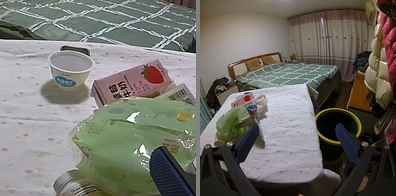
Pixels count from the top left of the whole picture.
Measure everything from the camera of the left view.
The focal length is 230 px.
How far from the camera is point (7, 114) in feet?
1.25

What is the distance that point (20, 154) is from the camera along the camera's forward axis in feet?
1.03

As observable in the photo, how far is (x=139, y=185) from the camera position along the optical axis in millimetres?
210

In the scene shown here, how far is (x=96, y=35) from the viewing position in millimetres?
1227

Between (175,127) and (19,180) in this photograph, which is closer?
(175,127)

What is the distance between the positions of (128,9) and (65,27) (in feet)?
2.45

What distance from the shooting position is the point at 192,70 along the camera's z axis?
1.964ft

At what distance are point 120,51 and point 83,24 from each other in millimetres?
844

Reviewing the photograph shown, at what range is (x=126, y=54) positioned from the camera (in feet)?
2.00

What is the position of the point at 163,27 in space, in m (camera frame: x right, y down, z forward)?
(0.458, -0.461, 1.454)

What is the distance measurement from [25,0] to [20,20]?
616 mm

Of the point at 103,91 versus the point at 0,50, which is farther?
the point at 0,50

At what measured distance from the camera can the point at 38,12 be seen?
4.966 feet

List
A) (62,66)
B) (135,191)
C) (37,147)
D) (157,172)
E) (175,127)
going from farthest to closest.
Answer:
(62,66) > (37,147) > (175,127) > (135,191) > (157,172)

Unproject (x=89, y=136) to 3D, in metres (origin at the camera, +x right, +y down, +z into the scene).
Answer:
(-0.009, 0.041, 0.244)

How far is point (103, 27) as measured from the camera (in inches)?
53.76

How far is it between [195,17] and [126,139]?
6.936 ft

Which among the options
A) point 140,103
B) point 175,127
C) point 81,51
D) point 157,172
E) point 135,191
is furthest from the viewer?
point 81,51

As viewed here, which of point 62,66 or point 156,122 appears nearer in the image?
point 156,122

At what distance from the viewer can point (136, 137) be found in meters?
0.23

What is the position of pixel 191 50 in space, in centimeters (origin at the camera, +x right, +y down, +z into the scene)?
(65.1, -31.1, 144.2)

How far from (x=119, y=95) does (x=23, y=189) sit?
7.38 inches

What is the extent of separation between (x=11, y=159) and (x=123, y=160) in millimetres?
174
